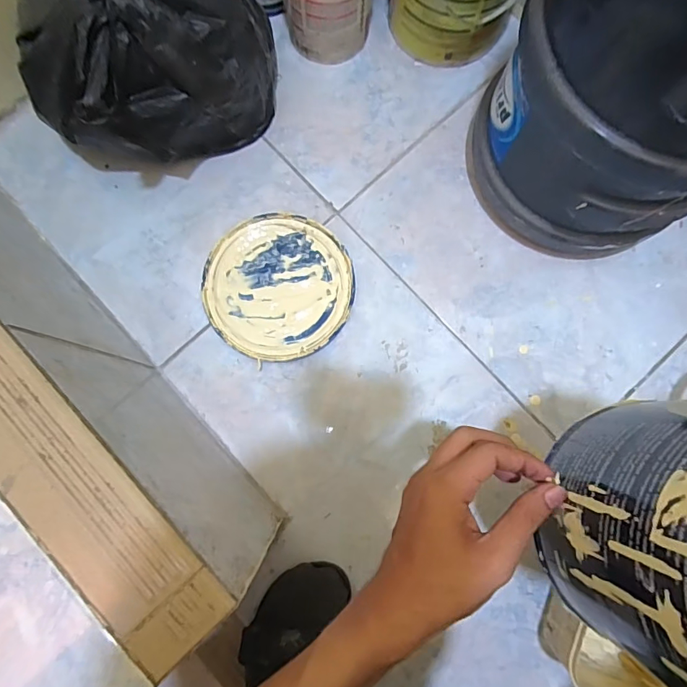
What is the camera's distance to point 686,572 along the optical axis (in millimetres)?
189

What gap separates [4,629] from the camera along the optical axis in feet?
0.83

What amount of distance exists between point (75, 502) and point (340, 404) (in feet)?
1.03

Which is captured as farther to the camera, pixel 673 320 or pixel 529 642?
pixel 673 320

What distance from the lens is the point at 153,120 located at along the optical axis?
18.69 inches

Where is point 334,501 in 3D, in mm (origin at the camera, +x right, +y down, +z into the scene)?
(-10, 182, 520)

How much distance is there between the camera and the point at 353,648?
271mm

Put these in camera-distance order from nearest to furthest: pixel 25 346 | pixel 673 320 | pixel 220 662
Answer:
pixel 25 346 → pixel 220 662 → pixel 673 320

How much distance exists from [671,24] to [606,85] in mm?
55

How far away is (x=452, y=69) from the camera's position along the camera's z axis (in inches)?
24.05

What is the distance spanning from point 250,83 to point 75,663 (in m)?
0.53

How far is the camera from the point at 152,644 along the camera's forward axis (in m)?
0.26

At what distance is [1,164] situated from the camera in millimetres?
575

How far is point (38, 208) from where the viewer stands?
0.57 meters

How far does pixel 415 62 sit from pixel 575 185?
0.30 meters

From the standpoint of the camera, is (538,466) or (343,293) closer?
(538,466)

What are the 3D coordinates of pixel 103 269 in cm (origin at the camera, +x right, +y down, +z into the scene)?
(-29.5, -9.0, 55.9)

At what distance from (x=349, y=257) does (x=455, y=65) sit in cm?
29.1

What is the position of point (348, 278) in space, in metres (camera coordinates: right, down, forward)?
(0.005, -0.078, 0.557)

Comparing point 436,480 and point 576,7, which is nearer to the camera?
point 436,480

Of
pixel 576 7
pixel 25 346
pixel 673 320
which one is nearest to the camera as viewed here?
pixel 25 346

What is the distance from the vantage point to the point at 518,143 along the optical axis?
18.44 inches

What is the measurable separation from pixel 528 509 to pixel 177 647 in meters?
0.23
